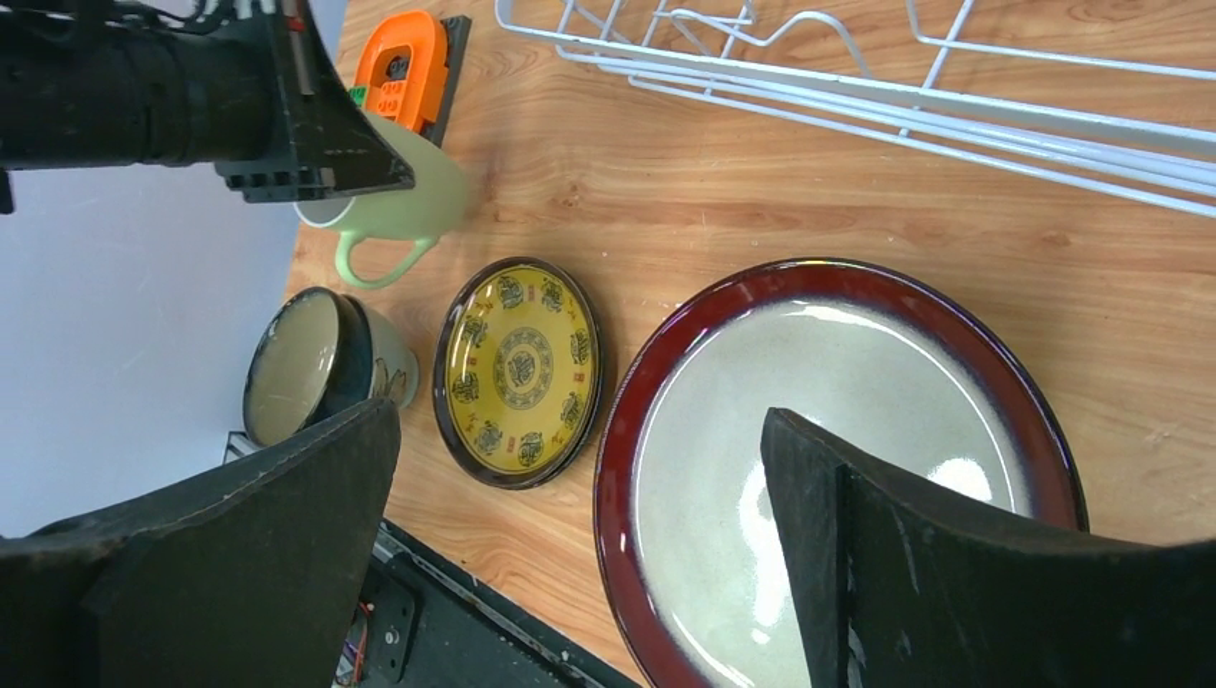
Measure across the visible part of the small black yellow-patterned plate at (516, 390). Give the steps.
Actual size ≈ 14.9 cm
Opposite edges: (518, 258), (518, 488)
Size in the image = 488 - 258 = 230 px
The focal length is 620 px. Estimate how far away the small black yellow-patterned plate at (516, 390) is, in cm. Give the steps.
Depth = focal length × actual size / size in the image = 620 × 14.9 / 230 = 40.2 cm
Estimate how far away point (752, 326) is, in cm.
28.1
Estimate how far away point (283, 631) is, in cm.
9.7
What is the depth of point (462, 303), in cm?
44.1
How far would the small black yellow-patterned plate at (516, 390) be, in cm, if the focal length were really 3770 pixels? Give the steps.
Depth = focal length × actual size / size in the image = 3770 × 14.9 / 230 = 244.2 cm
